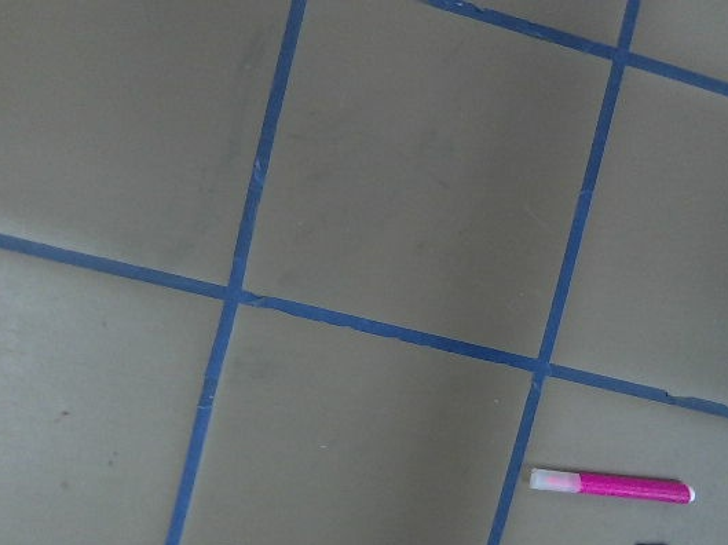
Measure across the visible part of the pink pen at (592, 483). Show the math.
True size ≈ 13.5 cm
Edges: (530, 478), (694, 493)
Size in pixels = √((694 − 530)² + (493 − 478)²) = 165 px
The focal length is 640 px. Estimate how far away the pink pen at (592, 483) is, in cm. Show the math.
Distance from the camera = focal length × true size ÷ size in pixels = 640 × 13.5 ÷ 165 = 52.4 cm
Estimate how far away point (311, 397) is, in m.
0.474
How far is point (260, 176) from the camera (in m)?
0.455
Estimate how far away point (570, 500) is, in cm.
50.5
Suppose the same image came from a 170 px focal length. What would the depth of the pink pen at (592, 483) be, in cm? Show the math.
Distance from the camera = focal length × true size ÷ size in pixels = 170 × 13.5 ÷ 165 = 13.9 cm
